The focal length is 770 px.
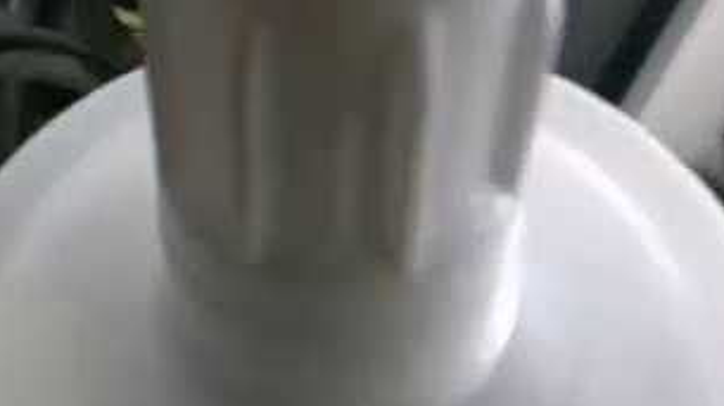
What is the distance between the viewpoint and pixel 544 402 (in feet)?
0.222

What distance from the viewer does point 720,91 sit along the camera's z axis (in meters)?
3.558

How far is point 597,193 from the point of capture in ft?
0.257

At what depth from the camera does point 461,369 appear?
0.067 meters

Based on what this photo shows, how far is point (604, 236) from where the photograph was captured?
76 millimetres

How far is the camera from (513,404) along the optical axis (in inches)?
2.65
